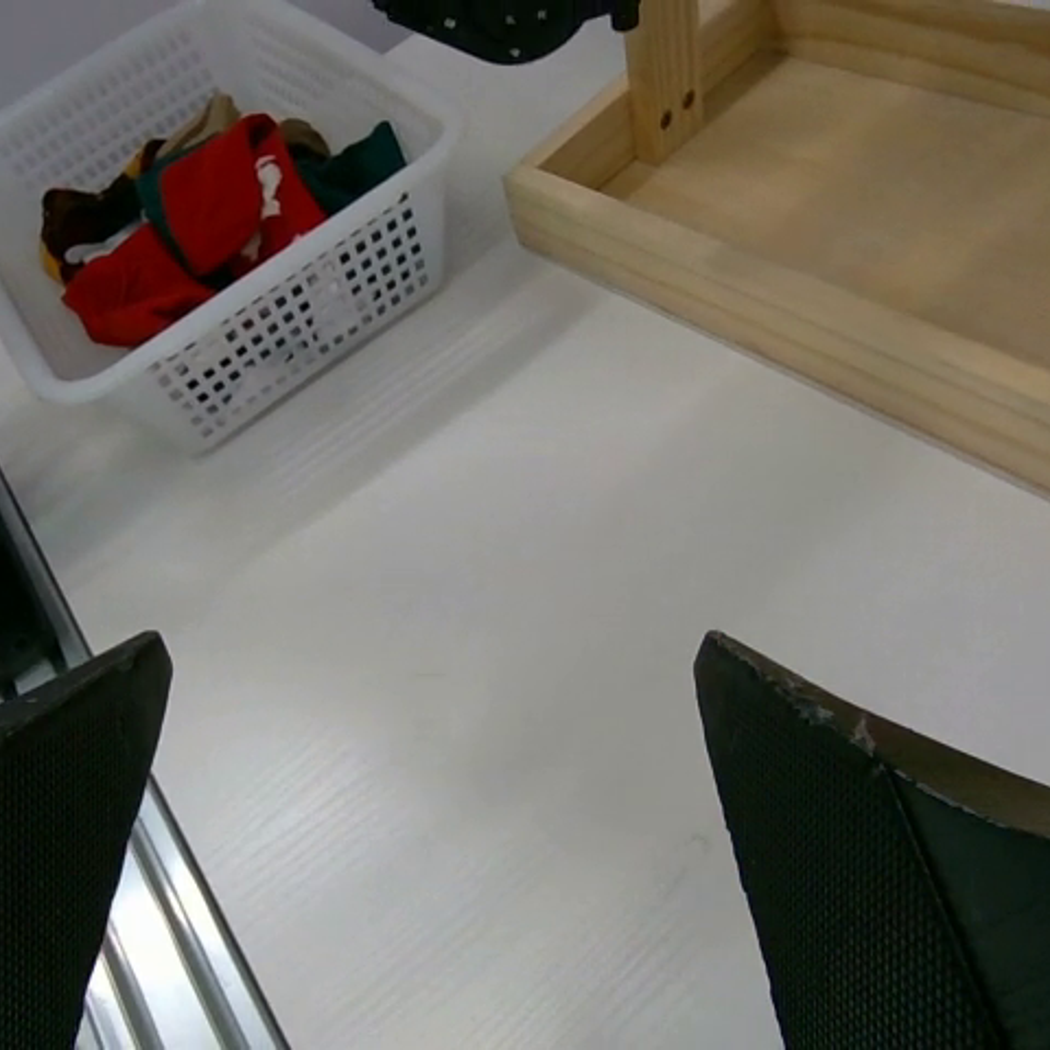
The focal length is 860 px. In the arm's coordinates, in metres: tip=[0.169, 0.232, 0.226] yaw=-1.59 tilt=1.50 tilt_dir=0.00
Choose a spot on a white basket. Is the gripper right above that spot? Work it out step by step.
White basket: at (316, 300)
Going straight down, the gripper lands at: (587, 914)
Error right in the image ≈ -0.107 m
Error up in the image ≈ 0.299 m
Image right, in the arm's axes = (cos(yaw), sin(yaw)) = (cos(-1.59), sin(-1.59)) = (-0.019, -1.000)
Image up, in the arm's axes = (-sin(yaw), cos(yaw)) = (1.000, -0.019)
Move = error right × image right + error up × image up = -0.107 × (-0.019, -1.000) + 0.299 × (1.000, -0.019) = (0.301, 0.101) m
Target = tip + move = (0.169, 0.232) + (0.301, 0.101) = (0.470, 0.333) m
Distance to move = √(0.301² + 0.101²) = 0.317 m
Lined up (within 0.02 m)? 0.317 ≥ 0.02, so no
